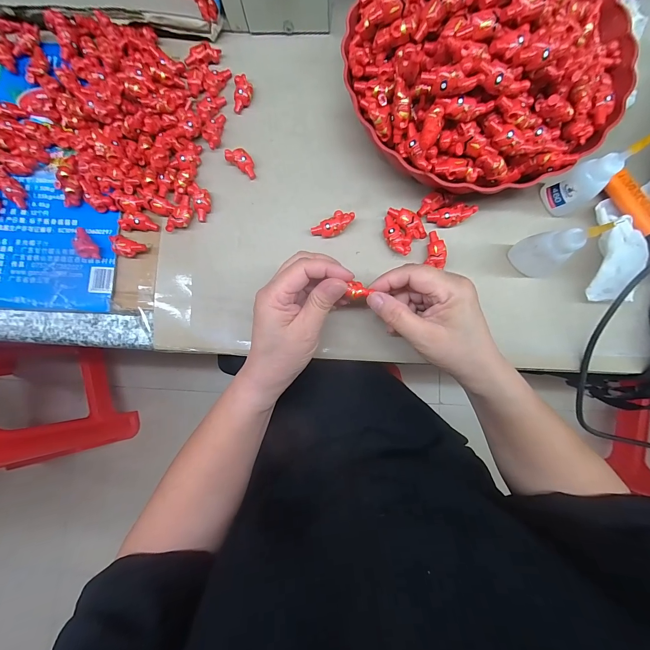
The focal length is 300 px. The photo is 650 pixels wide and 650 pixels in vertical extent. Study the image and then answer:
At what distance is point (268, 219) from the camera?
304mm

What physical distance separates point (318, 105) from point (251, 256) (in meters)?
0.17

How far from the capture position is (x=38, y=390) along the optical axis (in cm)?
106.7

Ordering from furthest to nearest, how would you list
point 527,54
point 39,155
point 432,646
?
point 39,155 → point 527,54 → point 432,646

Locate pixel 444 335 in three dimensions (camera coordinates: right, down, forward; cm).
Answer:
(8.9, 0.8, 22.6)

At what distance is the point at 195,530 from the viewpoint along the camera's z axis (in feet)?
0.84

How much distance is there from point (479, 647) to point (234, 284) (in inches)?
11.74

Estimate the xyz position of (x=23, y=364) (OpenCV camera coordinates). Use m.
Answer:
(-1.030, 0.134, 1.032)

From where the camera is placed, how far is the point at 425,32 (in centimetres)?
23.0

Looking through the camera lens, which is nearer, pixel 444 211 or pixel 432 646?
pixel 432 646

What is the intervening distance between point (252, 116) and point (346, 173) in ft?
0.39

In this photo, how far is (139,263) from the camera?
0.30 metres

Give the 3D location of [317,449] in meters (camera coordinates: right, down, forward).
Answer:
(-0.008, 0.129, 0.314)

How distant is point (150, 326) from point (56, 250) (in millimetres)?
126

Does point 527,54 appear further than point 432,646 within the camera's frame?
Yes

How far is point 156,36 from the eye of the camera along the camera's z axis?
325mm

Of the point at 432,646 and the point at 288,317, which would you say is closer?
the point at 432,646

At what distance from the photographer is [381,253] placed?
29.5 cm

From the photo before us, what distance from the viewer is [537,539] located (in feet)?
0.68

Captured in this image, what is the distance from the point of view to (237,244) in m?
0.30

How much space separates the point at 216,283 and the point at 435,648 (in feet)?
0.97

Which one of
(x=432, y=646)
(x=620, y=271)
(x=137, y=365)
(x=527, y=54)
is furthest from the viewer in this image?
(x=137, y=365)

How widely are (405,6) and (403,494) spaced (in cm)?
36.9
